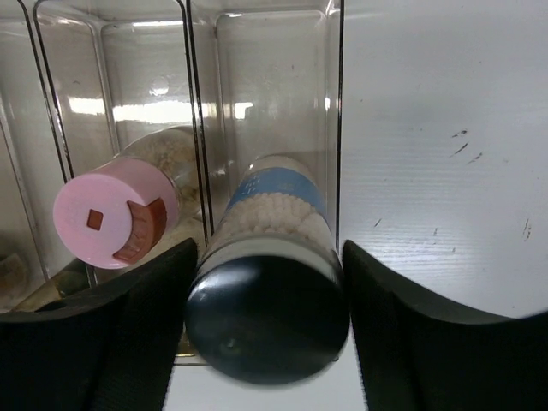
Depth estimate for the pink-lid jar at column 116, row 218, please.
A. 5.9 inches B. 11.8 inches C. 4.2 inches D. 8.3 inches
A
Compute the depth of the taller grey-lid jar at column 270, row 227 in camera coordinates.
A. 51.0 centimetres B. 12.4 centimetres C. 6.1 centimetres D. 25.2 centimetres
B
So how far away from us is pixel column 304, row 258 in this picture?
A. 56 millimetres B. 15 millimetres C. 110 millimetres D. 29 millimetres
C
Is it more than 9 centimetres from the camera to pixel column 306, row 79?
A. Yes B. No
A
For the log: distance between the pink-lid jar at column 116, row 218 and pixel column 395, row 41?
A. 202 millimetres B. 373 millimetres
A
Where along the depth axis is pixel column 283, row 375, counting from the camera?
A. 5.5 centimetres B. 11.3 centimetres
B
